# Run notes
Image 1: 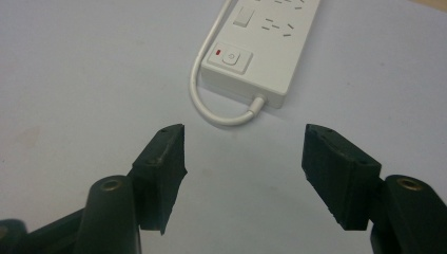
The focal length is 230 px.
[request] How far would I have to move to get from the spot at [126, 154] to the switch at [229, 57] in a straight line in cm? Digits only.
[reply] 13.0
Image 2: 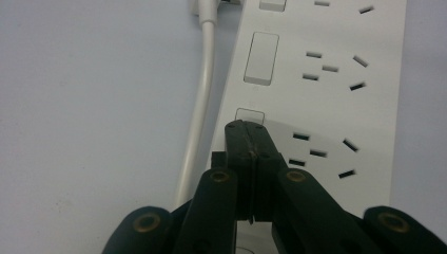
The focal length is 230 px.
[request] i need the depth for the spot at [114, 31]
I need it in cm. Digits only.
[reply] 16.3
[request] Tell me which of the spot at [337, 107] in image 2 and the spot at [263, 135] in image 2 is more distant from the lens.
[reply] spot at [337, 107] in image 2
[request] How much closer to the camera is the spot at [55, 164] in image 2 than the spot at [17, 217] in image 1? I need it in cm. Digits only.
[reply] 3.5
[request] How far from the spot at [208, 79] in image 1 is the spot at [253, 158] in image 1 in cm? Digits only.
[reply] 9.0
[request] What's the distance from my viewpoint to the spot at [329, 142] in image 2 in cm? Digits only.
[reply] 10.9
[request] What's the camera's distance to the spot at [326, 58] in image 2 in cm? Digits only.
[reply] 11.7
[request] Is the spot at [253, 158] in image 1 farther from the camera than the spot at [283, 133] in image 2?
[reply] Yes.
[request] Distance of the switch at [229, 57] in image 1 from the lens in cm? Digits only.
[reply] 21.7
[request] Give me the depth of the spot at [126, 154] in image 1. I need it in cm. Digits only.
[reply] 20.5
